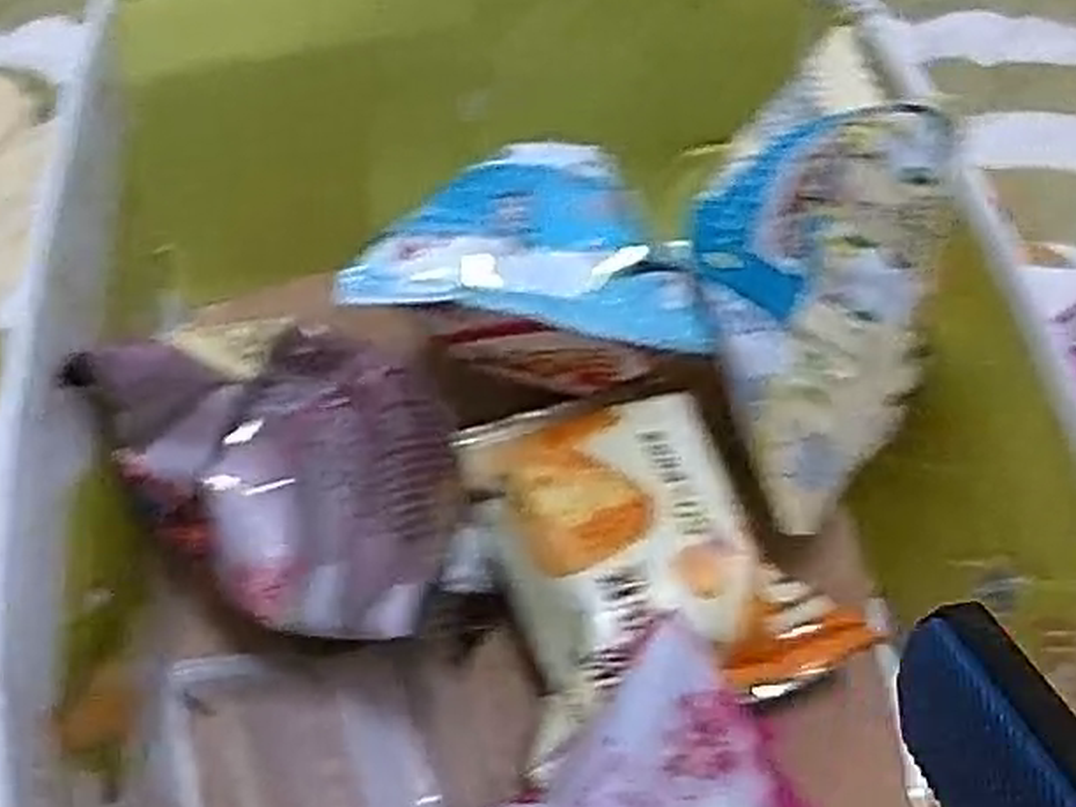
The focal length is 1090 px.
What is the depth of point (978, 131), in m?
0.804
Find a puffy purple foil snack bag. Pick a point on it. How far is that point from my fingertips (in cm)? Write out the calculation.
Where the fingertips would meet: pixel (447, 587), depth ~ 13.1 cm
Puffy purple foil snack bag: pixel (296, 466), depth ~ 26.2 cm
Ahead = object depth - fingertip depth = 26.2 - 13.1 = 13.1 cm
Right of the fingertips ~ -3.7 cm
Down from the fingertips ~ 0.5 cm
Distance = sqrt(ahead**2 + right**2 + down**2) = sqrt(13.1**2 + (-3.7)**2 + 0.5**2) = 13.6 cm
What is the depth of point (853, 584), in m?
0.329
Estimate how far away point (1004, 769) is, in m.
0.081
